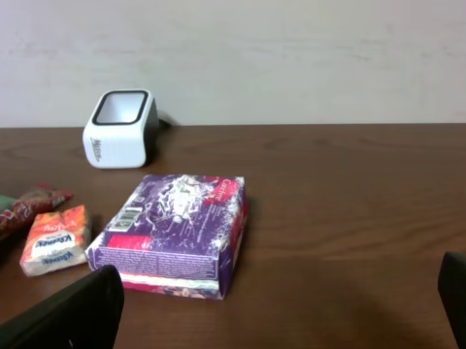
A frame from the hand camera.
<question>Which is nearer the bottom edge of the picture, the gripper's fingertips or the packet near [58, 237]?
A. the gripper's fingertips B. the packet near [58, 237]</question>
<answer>A.</answer>
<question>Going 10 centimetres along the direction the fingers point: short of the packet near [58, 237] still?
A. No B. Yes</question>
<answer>B.</answer>
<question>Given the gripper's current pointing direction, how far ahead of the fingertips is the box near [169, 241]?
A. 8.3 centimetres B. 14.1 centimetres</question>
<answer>B.</answer>
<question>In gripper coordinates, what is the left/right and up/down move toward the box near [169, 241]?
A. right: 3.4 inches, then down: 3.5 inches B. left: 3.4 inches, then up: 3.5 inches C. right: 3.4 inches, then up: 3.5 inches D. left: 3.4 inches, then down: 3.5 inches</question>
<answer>D.</answer>
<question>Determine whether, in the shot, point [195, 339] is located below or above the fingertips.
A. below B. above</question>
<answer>A.</answer>
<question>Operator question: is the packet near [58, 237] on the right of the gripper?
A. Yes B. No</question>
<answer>B.</answer>
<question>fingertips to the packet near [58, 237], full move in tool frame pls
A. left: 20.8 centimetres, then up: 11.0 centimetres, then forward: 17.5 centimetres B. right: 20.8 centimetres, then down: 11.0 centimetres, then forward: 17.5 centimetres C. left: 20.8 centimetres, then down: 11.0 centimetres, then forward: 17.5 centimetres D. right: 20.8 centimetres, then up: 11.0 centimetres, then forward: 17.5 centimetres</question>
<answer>C.</answer>
